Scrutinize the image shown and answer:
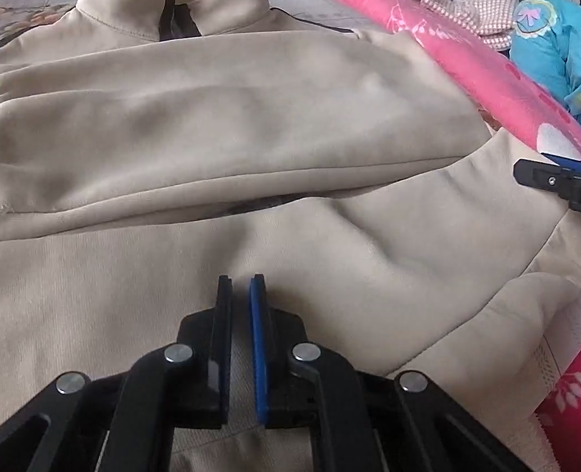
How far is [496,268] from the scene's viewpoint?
16.4 centimetres

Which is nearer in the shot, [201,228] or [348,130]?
[201,228]

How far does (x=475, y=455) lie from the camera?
0.174 ft

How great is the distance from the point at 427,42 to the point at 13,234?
511 millimetres

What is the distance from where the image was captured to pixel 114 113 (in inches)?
6.20

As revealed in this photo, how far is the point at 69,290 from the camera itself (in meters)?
0.101

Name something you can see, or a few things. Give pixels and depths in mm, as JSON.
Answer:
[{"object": "beige zip-up jacket", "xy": [180, 114], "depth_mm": 178}]

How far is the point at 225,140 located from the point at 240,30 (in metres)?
0.168

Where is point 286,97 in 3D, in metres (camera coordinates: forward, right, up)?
(0.220, -0.001, 0.093)

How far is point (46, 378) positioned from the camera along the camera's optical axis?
8.3 cm

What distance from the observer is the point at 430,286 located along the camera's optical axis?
14.2cm

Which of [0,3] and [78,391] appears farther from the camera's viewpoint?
[0,3]

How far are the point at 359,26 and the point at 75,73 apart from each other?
357mm

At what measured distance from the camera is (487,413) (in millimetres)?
103

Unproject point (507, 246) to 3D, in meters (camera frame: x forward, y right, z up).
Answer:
(0.177, 0.129, -0.009)

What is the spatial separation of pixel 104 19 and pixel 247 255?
0.233 m

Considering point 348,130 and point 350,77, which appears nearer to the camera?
point 348,130

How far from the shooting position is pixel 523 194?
213mm
